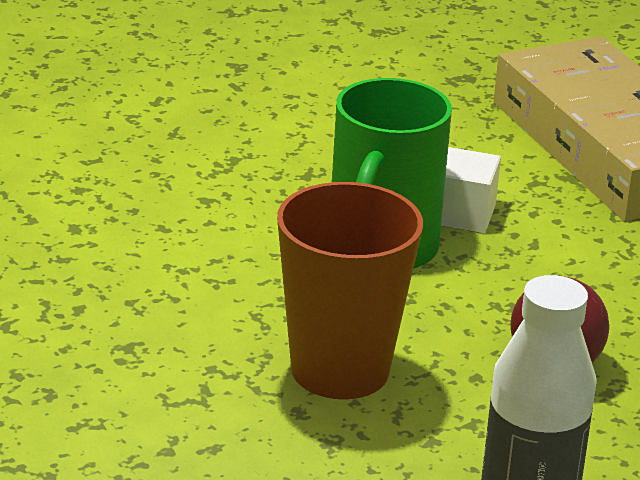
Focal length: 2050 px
how far is the spot at pixel x=432, y=307 from the box located at x=580, y=113 in real life
Answer in metres.
0.21 metres.
How far is the box located at x=580, y=113 from me, looking through this camera, in metres?
1.38 metres.
Farther one, the bottle located at x=542, y=389 or the mug located at x=396, y=151?
The mug.
I want the one farther from the camera, the spot at pixel x=615, y=54 or the spot at pixel x=469, y=423.
The spot at pixel x=615, y=54.
the camera and the block located at x=470, y=190 more than 0.9 metres apart? Yes or no?
Yes.
